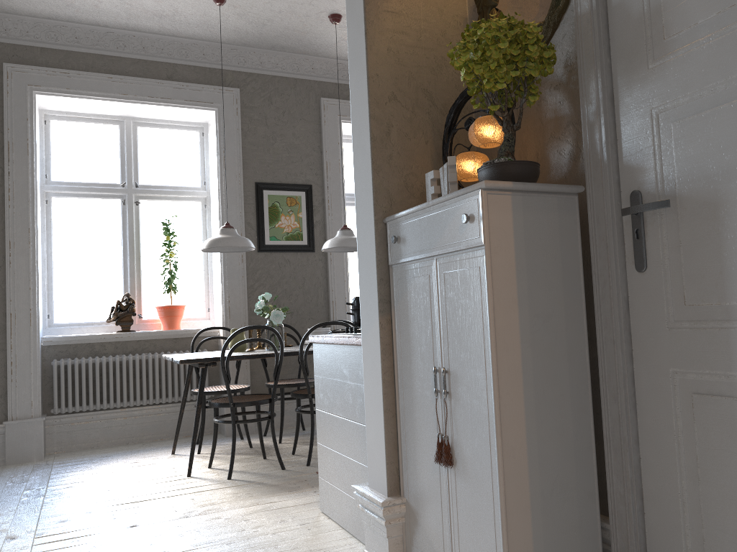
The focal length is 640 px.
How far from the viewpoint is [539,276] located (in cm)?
182

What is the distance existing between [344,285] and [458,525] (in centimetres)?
403

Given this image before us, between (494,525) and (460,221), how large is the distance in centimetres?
86

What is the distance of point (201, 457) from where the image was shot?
177 inches

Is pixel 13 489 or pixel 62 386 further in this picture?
pixel 62 386

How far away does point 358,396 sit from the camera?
263 cm

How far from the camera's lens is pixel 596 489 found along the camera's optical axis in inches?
72.8

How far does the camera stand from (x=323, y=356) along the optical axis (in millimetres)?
3010

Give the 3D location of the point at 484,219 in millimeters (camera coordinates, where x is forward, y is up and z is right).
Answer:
(1757, 156, 242)

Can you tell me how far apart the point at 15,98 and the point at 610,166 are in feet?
15.4

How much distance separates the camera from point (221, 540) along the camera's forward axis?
108 inches

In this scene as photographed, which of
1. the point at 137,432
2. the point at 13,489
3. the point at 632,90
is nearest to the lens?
the point at 632,90

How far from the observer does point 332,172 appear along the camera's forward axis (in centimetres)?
588

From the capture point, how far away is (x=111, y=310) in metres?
5.25

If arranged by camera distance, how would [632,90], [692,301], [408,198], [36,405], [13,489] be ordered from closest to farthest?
1. [692,301]
2. [632,90]
3. [408,198]
4. [13,489]
5. [36,405]

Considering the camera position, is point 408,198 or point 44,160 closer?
point 408,198

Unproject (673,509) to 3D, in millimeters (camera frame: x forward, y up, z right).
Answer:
(1690, -621, 735)

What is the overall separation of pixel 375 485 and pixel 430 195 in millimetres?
1085

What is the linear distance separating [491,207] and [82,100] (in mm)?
4479

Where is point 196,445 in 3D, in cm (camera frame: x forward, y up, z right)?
(496, -132, -155)

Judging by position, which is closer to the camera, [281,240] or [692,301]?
[692,301]

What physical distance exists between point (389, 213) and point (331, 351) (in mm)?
846

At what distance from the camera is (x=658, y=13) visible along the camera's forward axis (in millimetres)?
1709
